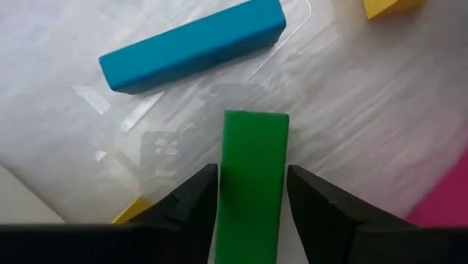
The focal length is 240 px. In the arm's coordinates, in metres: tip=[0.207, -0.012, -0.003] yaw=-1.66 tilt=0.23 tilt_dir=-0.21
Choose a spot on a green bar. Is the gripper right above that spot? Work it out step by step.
Green bar: at (252, 176)
Where the gripper would land: (255, 172)
Error right in the picture ≈ -0.002 m
Error up in the picture ≈ 0.004 m
Picture right, in the arm's axes = (cos(yaw), sin(yaw)) = (cos(-1.66), sin(-1.66)) = (-0.089, -0.996)
Picture up, in the arm's axes = (-sin(yaw), cos(yaw)) = (0.996, -0.089)
Move = error right × picture right + error up × picture up = -0.002 × (-0.089, -0.996) + 0.004 × (0.996, -0.089) = (0.004, 0.002) m
Goal = tip + move = (0.207, -0.012) + (0.004, 0.002) = (0.211, -0.010) m
Length of the move = √(0.004² + 0.002²) = 0.004 m
Lined up (within 0.02 m)? 0.004 < 0.02, so yes
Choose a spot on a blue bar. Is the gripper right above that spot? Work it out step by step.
Blue bar: at (191, 45)
Where the gripper would land: (255, 172)
Error right in the picture ≈ -0.026 m
Error up in the picture ≈ 0.053 m
Picture right, in the arm's axes = (cos(yaw), sin(yaw)) = (cos(-1.66), sin(-1.66)) = (-0.089, -0.996)
Picture up, in the arm's axes = (-sin(yaw), cos(yaw)) = (0.996, -0.089)
Move = error right × picture right + error up × picture up = -0.026 × (-0.089, -0.996) + 0.053 × (0.996, -0.089) = (0.055, 0.021) m
Goal = tip + move = (0.207, -0.012) + (0.055, 0.021) = (0.262, 0.009) m
Length of the move = √(0.055² + 0.021²) = 0.059 m
Lined up (within 0.02 m)? 0.059 ≥ 0.02, so no
